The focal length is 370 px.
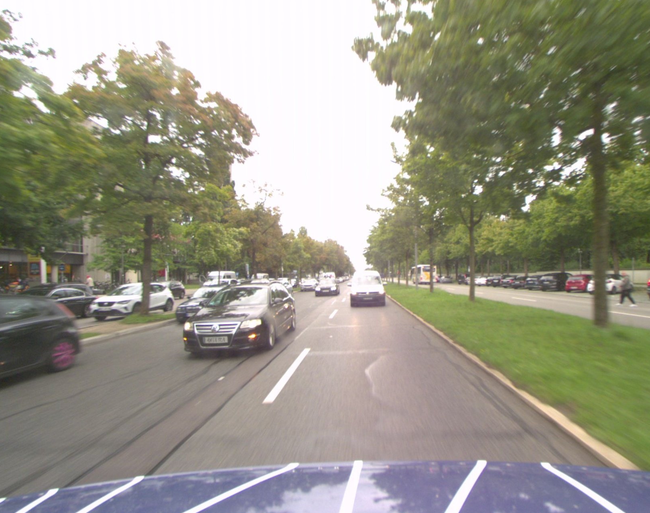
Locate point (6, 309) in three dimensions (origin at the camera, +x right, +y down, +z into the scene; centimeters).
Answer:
(-505, 88, 634)

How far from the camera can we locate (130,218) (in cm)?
1356

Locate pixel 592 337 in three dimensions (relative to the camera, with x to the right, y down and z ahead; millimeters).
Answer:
(4797, 1442, 6001)

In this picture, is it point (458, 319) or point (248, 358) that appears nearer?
point (248, 358)

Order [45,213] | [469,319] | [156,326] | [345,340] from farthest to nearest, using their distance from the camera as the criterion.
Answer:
[45,213]
[156,326]
[469,319]
[345,340]

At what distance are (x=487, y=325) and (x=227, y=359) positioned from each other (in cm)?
653

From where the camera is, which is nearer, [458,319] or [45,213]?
[458,319]

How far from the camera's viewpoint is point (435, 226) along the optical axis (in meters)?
21.2

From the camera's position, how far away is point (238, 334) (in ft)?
23.8

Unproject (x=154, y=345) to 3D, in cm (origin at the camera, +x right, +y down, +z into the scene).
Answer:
(-447, 241, 1010)

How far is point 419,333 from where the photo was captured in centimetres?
958

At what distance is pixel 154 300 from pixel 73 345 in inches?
411

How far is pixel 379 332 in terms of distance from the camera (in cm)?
1001

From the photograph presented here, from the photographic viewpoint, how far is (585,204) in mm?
28076

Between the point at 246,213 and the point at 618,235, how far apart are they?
30.1 meters

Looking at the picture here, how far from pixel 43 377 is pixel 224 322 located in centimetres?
304

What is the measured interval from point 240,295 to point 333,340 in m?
2.56

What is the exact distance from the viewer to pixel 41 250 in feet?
84.5

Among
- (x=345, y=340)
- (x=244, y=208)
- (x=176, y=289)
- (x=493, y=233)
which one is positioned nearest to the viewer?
(x=345, y=340)

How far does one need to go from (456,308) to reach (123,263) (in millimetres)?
33757

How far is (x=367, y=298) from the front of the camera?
1741cm

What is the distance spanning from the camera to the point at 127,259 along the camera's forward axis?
128ft

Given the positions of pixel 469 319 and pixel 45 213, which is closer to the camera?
pixel 469 319
